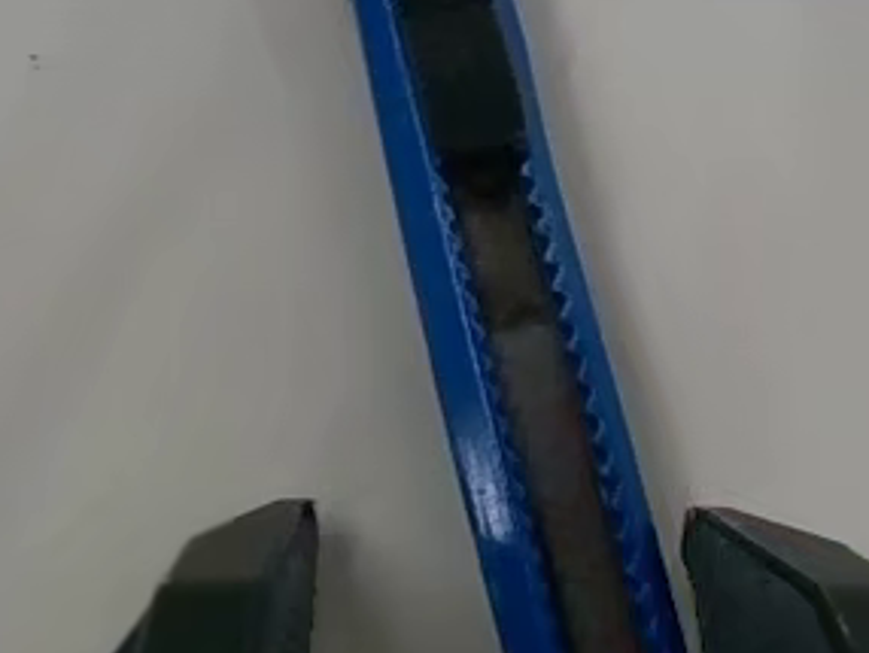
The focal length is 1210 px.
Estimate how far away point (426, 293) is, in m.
0.102
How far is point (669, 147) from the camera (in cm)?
11.4
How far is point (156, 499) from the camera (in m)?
0.104
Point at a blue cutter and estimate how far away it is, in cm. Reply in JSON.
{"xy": [545, 466], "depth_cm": 10.0}
